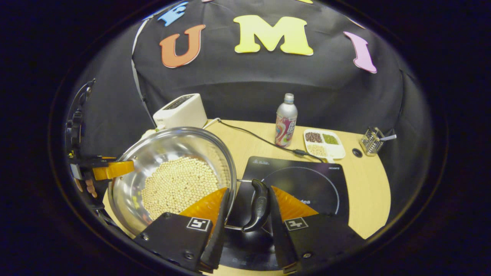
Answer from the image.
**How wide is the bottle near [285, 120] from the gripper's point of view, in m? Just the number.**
0.065

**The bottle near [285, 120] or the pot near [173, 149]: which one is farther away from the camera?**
bottle

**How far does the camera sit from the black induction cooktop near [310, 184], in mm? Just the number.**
248

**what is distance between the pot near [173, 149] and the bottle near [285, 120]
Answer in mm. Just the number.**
321

